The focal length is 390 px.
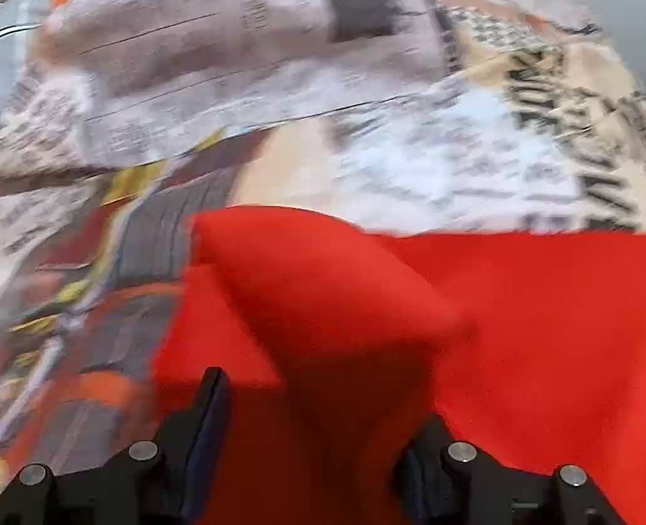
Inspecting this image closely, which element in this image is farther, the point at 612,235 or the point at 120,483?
the point at 612,235

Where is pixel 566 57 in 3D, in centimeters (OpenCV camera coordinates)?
(22.0, -18.5, 26.0)

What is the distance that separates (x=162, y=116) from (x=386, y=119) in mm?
132

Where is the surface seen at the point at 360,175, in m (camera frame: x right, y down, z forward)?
(0.016, -0.038, 0.166)

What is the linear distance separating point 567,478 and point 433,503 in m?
0.031

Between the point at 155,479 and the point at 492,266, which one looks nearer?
the point at 155,479

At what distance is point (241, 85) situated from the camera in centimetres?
21.8

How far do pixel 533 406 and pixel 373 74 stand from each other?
21.6 cm

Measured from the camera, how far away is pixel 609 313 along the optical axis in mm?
120

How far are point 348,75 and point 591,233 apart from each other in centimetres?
17.3

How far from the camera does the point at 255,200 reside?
0.537 feet

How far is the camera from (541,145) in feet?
0.561

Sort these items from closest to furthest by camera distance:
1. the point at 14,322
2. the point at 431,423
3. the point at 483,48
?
1. the point at 431,423
2. the point at 14,322
3. the point at 483,48

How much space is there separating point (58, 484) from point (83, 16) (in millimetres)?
221

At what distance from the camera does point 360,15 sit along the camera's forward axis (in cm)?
21.4

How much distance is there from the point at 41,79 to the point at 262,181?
0.514 feet

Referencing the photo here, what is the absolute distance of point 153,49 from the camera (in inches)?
7.06

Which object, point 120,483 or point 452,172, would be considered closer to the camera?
point 120,483

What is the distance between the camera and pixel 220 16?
0.580ft

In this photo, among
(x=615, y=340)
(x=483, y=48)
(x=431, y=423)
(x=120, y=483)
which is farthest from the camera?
(x=483, y=48)

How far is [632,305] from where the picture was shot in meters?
0.121

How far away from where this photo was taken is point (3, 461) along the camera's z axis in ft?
0.346

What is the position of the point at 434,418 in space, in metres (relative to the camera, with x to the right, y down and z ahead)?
(0.027, 0.037, 0.085)
